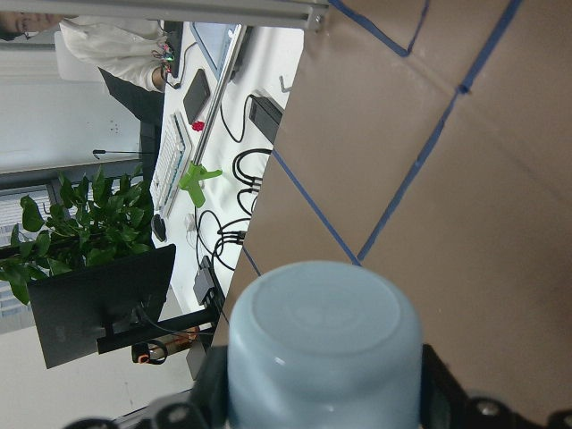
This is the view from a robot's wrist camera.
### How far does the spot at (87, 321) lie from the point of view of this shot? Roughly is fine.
Maybe 103 centimeters.

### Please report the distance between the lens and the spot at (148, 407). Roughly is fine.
About 11 centimeters.

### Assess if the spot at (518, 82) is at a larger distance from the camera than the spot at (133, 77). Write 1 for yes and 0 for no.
0

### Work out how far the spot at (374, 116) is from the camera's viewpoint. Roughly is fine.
Estimated at 48 centimeters.

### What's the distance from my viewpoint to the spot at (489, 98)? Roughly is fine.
Looks like 36 centimeters.

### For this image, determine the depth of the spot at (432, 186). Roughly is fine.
Roughly 43 centimeters from the viewpoint.

